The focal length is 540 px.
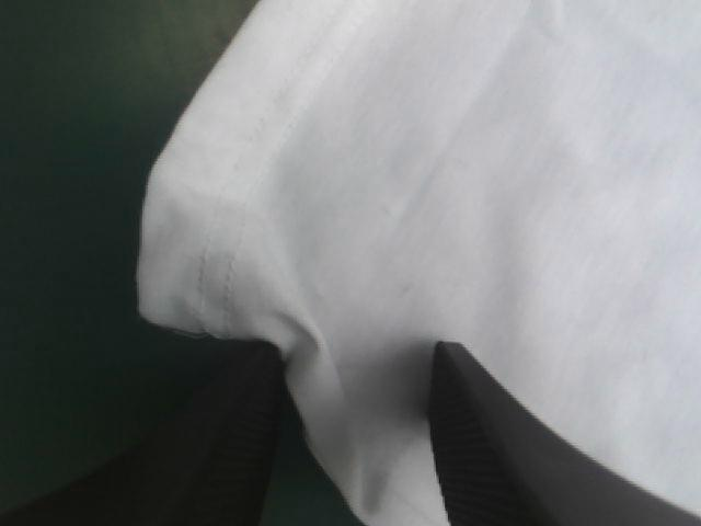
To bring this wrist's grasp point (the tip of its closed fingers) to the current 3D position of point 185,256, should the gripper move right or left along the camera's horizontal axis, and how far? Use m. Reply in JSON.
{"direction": "left", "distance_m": 0.037}

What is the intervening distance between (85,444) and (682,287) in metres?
0.138

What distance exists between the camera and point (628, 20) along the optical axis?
120 millimetres

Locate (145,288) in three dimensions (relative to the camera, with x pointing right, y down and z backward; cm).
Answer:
(-4.5, 1.1, -12.0)

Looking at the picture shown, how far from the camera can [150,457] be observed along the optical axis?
0.243ft

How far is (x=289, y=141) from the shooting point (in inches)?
4.78

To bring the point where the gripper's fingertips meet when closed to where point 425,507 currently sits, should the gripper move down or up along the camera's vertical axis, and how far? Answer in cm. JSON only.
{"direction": "down", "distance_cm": 2.9}

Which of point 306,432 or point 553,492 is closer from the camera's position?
point 553,492

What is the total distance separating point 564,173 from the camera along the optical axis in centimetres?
12.1

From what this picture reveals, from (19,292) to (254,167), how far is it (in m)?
0.060

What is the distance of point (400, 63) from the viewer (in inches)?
4.77

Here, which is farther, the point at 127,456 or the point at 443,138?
the point at 443,138

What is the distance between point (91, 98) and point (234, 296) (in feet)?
0.180

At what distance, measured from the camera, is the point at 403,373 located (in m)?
0.122

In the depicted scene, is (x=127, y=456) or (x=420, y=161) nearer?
(x=127, y=456)

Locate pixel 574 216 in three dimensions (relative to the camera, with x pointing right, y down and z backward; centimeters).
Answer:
(5.0, -0.5, -12.1)

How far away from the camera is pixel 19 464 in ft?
0.407

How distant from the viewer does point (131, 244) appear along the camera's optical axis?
123 millimetres

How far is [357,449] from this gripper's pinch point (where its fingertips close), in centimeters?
1.6

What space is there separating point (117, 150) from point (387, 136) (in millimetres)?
61

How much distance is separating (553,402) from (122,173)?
109 mm

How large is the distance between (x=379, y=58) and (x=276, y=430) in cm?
8.5

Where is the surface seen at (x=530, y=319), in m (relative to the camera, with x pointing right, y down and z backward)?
(0.040, 0.018, -0.121)

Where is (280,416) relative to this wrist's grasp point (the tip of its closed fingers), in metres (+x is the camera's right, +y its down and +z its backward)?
(-0.017, 0.008, 0.000)

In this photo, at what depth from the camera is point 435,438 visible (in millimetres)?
115
